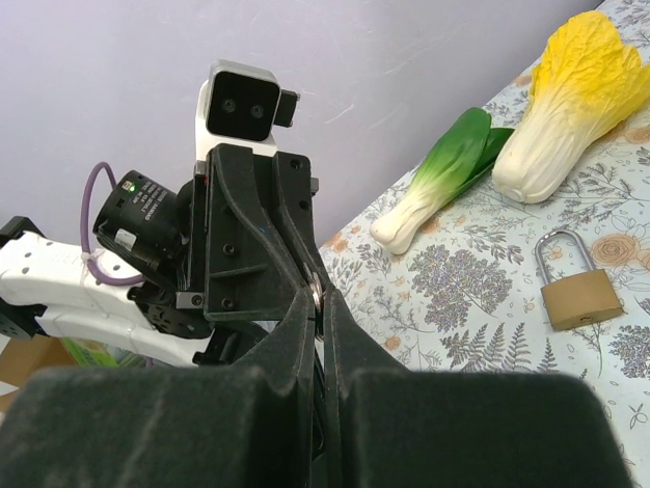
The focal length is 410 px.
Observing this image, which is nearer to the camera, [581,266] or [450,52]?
[581,266]

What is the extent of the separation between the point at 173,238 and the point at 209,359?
0.662 ft

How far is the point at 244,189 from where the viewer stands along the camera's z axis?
22.0cm

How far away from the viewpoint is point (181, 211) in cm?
29.5

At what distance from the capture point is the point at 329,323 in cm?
11.0

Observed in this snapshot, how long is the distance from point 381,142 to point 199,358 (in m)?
0.486

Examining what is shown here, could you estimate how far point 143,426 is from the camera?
3.2 centimetres

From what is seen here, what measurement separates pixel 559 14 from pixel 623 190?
0.461 metres

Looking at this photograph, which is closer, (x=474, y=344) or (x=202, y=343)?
(x=474, y=344)

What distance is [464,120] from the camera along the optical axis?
1.876 feet

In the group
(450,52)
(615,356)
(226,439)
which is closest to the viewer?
(226,439)

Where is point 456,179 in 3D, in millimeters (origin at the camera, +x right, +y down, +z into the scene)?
(177, -87, 549)

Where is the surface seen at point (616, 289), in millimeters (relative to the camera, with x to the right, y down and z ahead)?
(262, 41, 362)

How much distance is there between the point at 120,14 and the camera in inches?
21.85

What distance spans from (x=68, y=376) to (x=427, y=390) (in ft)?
0.100

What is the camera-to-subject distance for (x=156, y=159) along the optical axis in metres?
0.649

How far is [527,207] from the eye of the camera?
1.604 ft

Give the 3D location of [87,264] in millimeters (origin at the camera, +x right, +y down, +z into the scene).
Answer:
(-226, 19, 386)

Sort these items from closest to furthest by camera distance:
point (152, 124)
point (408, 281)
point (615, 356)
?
1. point (615, 356)
2. point (408, 281)
3. point (152, 124)

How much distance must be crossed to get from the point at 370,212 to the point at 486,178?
20.9 centimetres

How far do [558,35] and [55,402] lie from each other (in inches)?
22.76

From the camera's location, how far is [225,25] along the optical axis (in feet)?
1.953

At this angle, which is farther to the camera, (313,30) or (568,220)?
(313,30)
